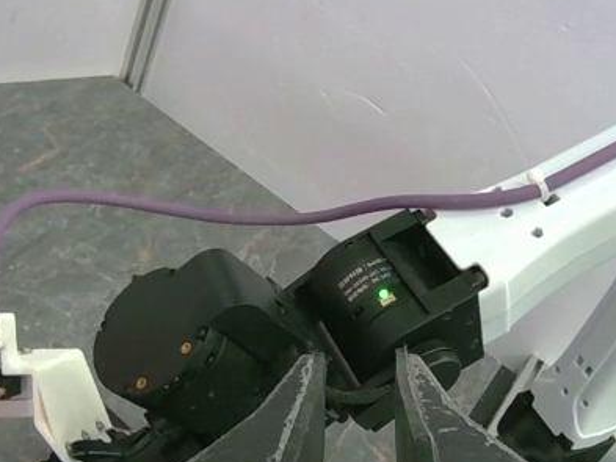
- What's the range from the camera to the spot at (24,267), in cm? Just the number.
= 64.6
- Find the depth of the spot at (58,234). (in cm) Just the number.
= 70.6
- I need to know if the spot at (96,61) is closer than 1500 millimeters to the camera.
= Yes
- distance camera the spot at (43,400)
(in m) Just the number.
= 0.324
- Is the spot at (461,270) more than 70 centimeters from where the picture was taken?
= No
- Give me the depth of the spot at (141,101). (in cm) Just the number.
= 102.4
